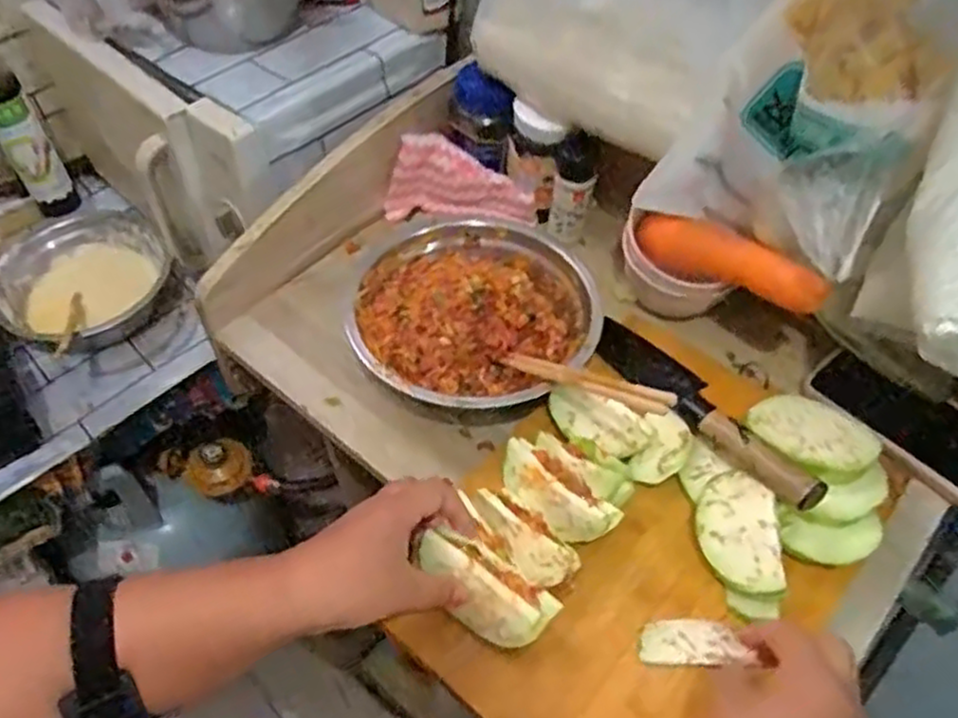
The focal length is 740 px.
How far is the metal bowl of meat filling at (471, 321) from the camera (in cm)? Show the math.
Endpoints: (348, 314), (603, 313)
Actual size ≈ 21.8 cm
Apparent size = √((603 − 348)² + (314 − 313)²) = 255 px
Depth = focal length × actual size ÷ apparent size = 740 × 21.8 ÷ 255 = 63.3 cm
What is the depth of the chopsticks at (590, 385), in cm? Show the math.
Endpoints: (499, 361), (671, 407)
Actual size ≈ 13.1 cm
Apparent size = √((671 − 499)² + (407 − 361)²) = 178 px
Depth = focal length × actual size ÷ apparent size = 740 × 13.1 ÷ 178 = 54.5 cm
